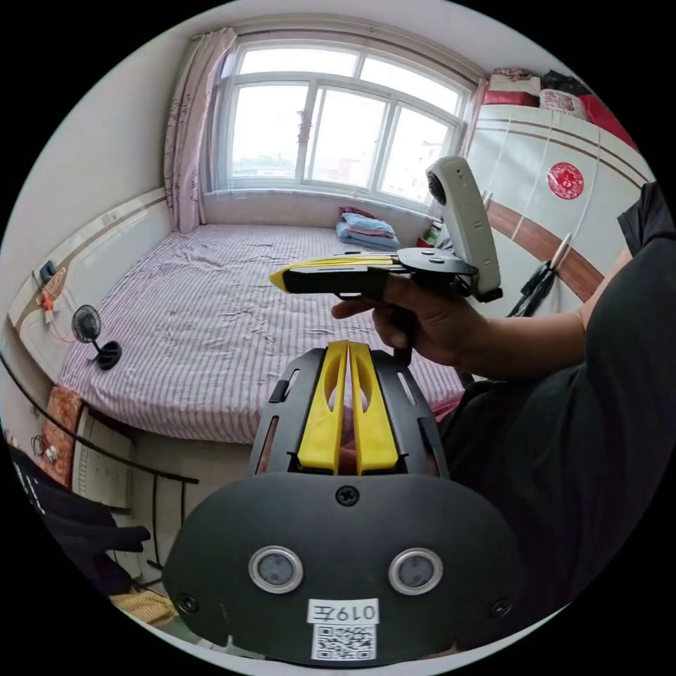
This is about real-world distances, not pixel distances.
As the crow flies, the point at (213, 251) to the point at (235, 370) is 1132mm.
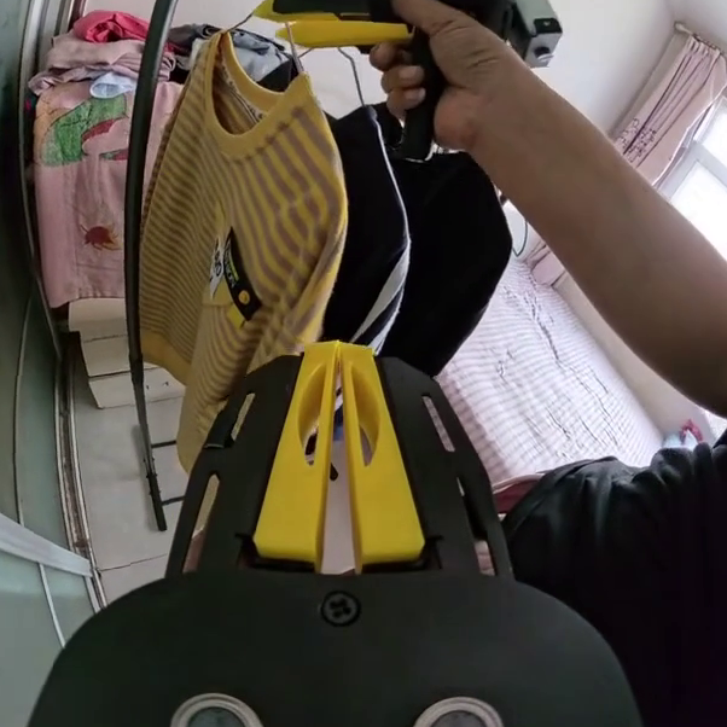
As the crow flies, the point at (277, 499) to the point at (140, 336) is 642mm.
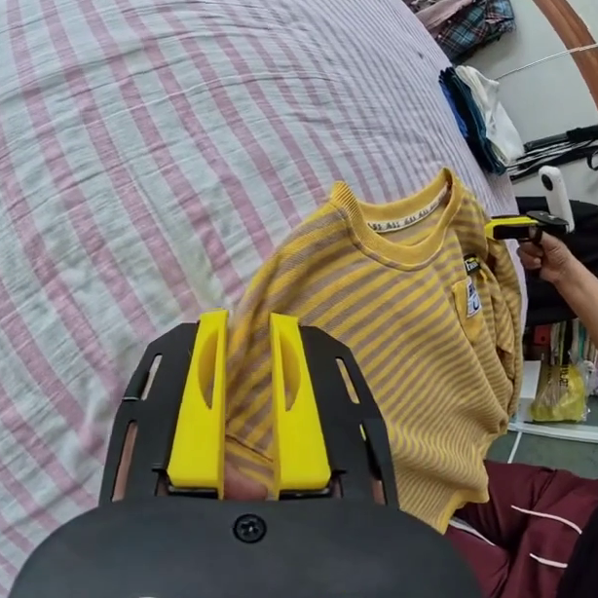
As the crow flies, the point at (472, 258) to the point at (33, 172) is 501mm.
